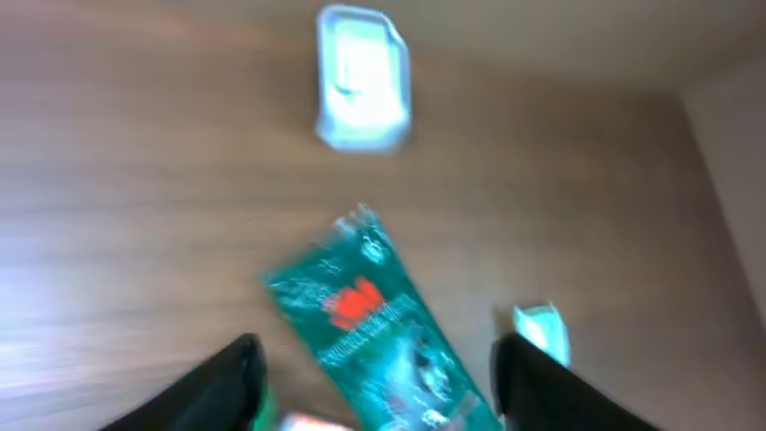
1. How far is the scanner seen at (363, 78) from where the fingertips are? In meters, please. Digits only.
0.373
